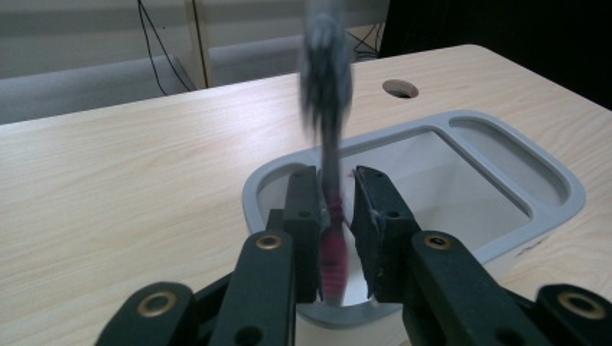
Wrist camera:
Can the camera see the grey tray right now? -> Yes.
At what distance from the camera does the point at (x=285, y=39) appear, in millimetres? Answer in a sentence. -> The photo places the point at (x=285, y=39) at a depth of 1794 mm.
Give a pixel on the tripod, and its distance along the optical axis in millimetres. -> I can't answer that: there isn't a tripod in the photo.
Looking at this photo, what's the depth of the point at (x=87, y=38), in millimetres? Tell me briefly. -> The point at (x=87, y=38) sits 1107 mm from the camera.
